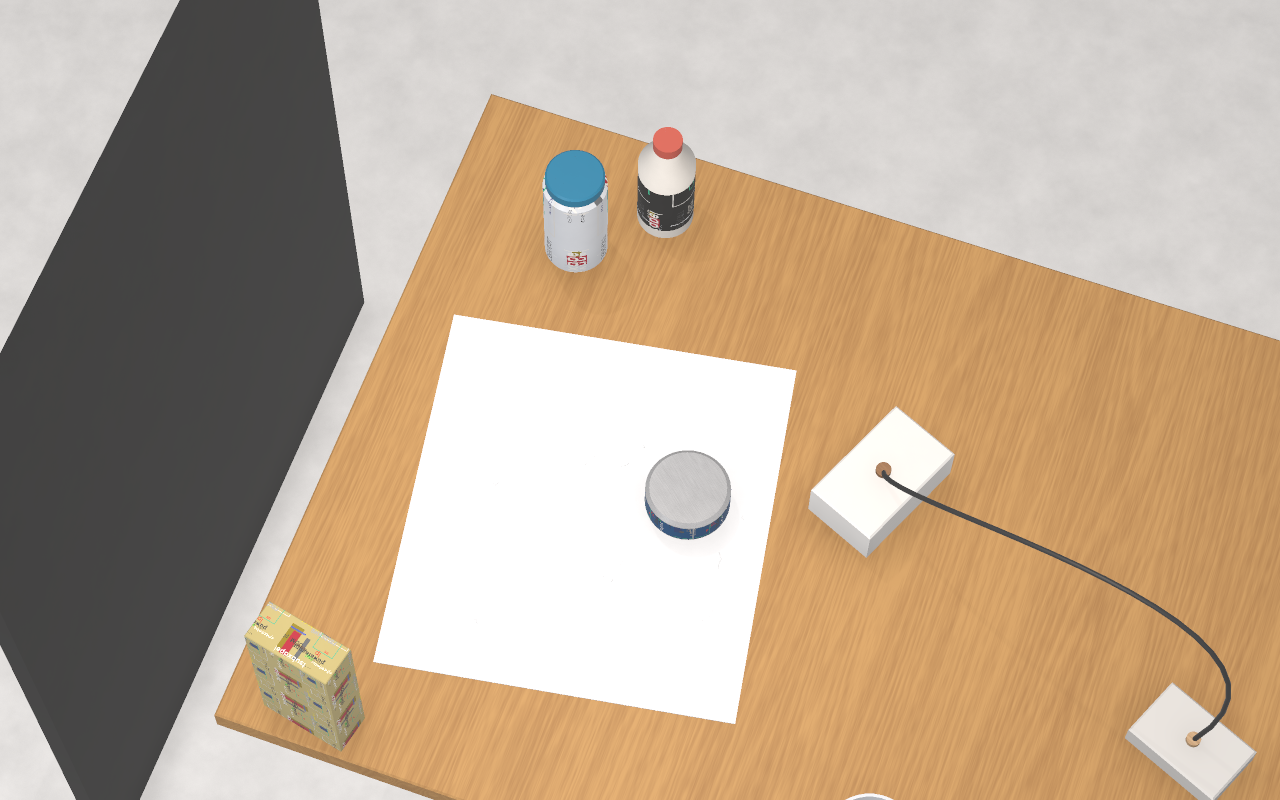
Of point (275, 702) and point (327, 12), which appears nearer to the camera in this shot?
point (275, 702)

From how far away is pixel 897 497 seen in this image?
2944 mm

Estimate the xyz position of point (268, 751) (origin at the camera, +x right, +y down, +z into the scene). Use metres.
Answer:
(-0.435, 0.412, 3.524)

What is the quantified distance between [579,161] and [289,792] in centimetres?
92.9

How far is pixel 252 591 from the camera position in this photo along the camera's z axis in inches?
142.24

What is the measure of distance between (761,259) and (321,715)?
0.685 m

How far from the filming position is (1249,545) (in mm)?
2979

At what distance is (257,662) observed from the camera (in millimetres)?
2780

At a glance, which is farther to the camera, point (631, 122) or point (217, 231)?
point (631, 122)

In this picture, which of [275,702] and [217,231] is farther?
[217,231]

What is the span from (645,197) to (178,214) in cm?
47.4

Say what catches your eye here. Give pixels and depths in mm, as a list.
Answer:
- jar [575,211]: 2989 mm
- can [687,495]: 2957 mm

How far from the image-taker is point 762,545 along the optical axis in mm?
2972

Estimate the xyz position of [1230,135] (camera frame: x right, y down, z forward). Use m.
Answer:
(0.768, -0.344, 3.910)

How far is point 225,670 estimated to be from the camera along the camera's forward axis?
3.568m

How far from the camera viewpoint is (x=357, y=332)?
12.365 ft

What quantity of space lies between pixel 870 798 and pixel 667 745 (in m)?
0.213

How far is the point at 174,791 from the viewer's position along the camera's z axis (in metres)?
3.501
